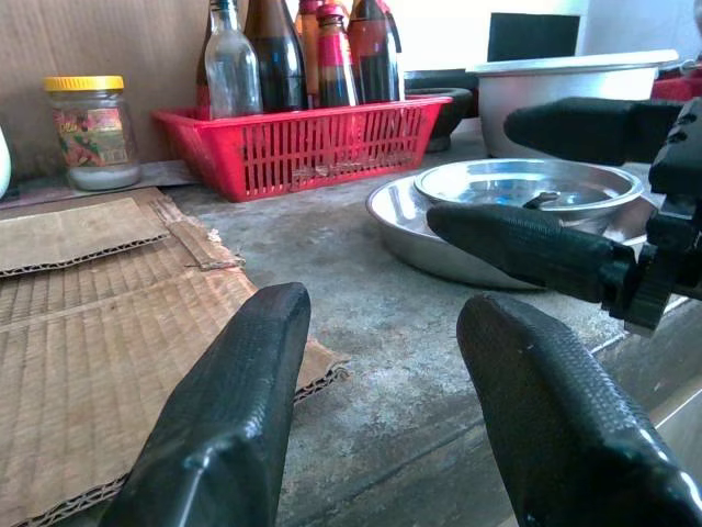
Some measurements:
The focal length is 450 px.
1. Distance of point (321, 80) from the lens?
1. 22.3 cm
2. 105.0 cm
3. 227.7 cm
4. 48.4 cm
4
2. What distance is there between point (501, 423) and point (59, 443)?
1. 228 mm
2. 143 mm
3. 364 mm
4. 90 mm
2
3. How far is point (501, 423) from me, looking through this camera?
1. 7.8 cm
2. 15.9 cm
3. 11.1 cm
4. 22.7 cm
1
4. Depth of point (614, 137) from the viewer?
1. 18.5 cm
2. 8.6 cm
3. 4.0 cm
1
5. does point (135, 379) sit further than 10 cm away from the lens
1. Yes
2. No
1
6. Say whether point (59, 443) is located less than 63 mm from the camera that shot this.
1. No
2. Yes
1
